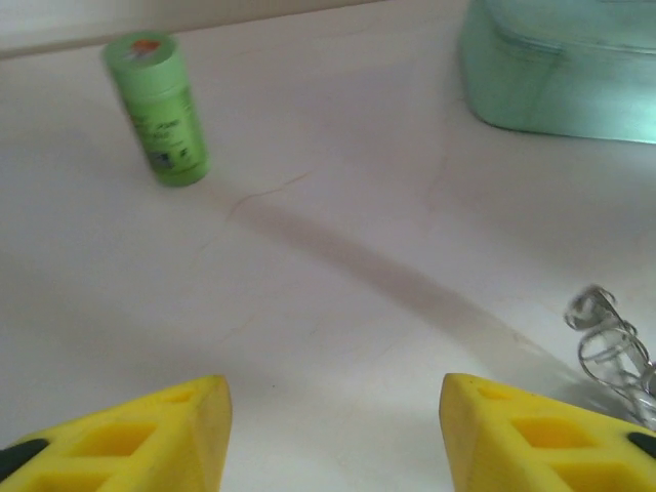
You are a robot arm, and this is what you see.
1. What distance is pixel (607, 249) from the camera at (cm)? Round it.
31 centimeters
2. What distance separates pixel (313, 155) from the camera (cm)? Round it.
37 centimeters
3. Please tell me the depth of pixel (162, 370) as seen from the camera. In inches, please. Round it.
10 inches
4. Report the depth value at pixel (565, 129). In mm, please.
379 millimeters
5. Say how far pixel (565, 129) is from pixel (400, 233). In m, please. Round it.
0.21 meters
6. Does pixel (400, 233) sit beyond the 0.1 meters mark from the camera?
Yes
